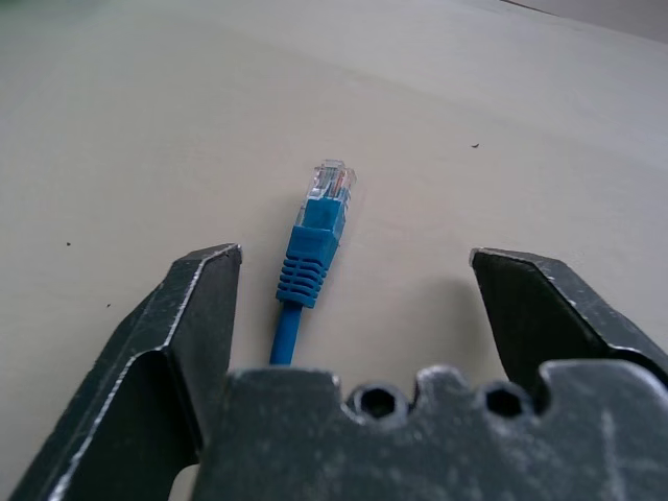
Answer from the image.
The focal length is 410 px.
The point at column 374, row 246 is at a depth of 0.116 metres.
The 3D distance between the point at column 295, row 341 and the point at column 374, row 246 comes to 0.035 metres.
Of the point at column 453, row 212 and the point at column 295, row 341, the more distant from the viewpoint is the point at column 453, row 212.
The distance between the lens and the point at column 416, row 91 is 0.151 metres.
The camera sees the point at column 413, row 317 at a depth of 0.105 metres.
The distance of the point at column 636, row 310 from the point at column 413, row 317 is about 0.057 metres.
The range from the camera to the point at column 615, row 358 is 0.058 metres.
